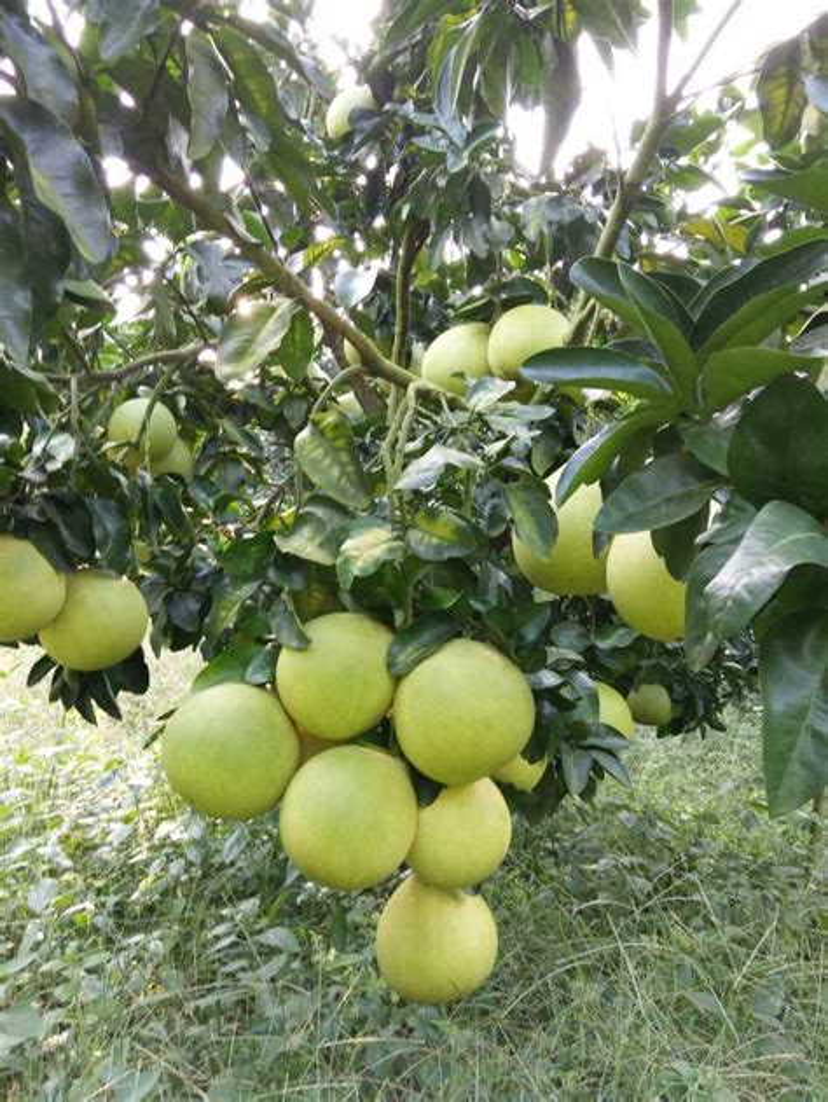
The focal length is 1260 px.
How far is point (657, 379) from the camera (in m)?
1.041
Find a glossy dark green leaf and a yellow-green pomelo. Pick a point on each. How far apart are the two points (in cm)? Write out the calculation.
Glossy dark green leaf: pixel (332, 460), depth ≈ 135.0 cm
Yellow-green pomelo: pixel (350, 818), depth ≈ 119.9 cm
Offset in the image plane ≈ 35.2 cm
Depth offset = 135.0 - 119.9 = 15.1 cm
Distance = sqrt(offset in the image plane^2 + depth offset^2) = sqrt(35.2^2 + 15.1^2) = 38.3 cm
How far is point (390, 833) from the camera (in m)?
1.231
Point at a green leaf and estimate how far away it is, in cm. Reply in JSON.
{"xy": [596, 371], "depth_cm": 106.8}
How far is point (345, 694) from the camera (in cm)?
122.3
